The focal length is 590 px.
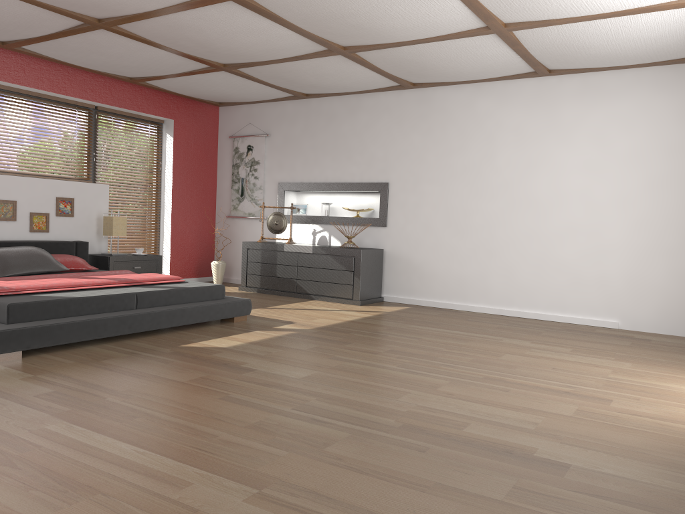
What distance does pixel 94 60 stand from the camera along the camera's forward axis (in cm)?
566

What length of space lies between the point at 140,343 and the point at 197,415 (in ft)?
5.33

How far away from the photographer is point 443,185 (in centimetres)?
647

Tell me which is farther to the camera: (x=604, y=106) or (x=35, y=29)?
(x=604, y=106)

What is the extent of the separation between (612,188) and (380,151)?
253cm

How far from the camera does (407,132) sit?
6.68 m

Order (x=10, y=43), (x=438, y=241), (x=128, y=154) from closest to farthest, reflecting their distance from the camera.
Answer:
(x=10, y=43) → (x=438, y=241) → (x=128, y=154)

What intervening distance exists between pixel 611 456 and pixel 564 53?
3590 millimetres

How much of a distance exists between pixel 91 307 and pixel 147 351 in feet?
1.77

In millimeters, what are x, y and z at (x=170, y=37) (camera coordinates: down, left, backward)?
(-1815, 1427, -4915)

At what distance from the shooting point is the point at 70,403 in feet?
8.80

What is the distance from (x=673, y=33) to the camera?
4282mm

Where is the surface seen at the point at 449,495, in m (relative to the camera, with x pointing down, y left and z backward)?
(0.77, -0.35, -1.92)

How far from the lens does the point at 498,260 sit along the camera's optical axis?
20.2 feet

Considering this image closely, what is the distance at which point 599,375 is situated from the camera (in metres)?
3.67

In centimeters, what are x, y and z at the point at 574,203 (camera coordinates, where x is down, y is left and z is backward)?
(-52, -225, -575)

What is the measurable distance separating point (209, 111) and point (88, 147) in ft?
6.04

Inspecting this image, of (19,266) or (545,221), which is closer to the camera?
(19,266)

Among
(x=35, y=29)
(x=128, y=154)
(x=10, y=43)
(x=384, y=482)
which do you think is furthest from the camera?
(x=128, y=154)

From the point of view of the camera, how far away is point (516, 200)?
19.8 ft

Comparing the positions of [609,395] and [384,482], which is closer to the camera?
[384,482]

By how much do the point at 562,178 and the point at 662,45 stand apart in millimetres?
1563

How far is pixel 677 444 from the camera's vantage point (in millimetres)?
2502
